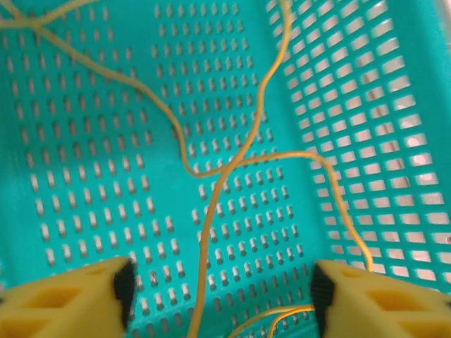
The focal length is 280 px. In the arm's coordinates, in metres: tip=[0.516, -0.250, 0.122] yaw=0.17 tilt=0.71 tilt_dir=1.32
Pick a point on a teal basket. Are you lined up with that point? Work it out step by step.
Teal basket: at (97, 186)
Where the gripper would land, going straight down: (175, 247)
Gap right in the picture ≈ -0.050 m
Gap up in the picture ≈ 0.038 m
Picture right, in the arm's axes = (cos(yaw), sin(yaw)) = (cos(0.17), sin(0.17)) = (0.986, 0.169)
Picture up, in the arm's axes = (-sin(yaw), cos(yaw)) = (-0.169, 0.986)
Move = gap right * picture right + gap up * picture up = -0.050 * (0.986, 0.169) + 0.038 * (-0.169, 0.986) = (-0.056, 0.029) m
Target = tip + move = (0.516, -0.250) + (-0.056, 0.029) = (0.460, -0.221) m
Distance to move = sqrt((-0.056)^2 + 0.029^2) = 0.063 m
Lined up (within 0.02 m)? 0.063 >= 0.02, so no
